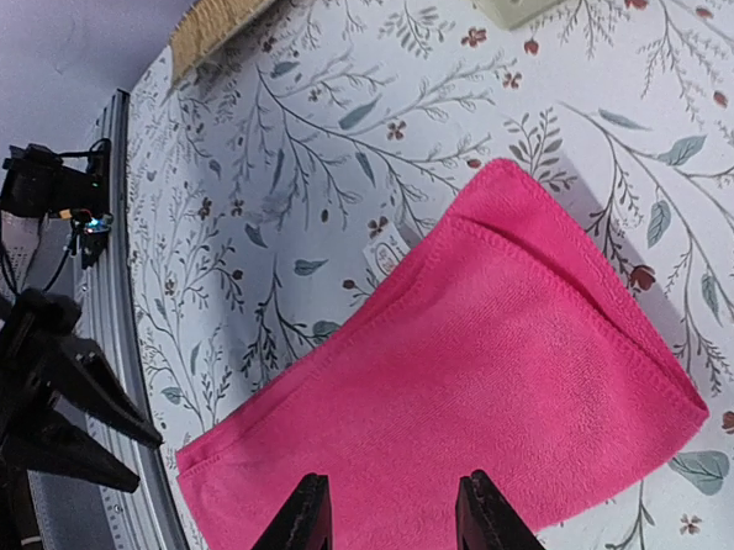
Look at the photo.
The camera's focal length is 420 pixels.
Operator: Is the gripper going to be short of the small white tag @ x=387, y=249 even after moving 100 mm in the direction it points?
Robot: yep
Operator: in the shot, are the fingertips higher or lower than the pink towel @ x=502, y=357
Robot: lower
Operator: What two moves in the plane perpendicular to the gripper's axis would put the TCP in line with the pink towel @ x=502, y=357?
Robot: 49 mm to the right and 21 mm down
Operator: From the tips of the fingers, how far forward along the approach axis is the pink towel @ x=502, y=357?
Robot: about 82 mm
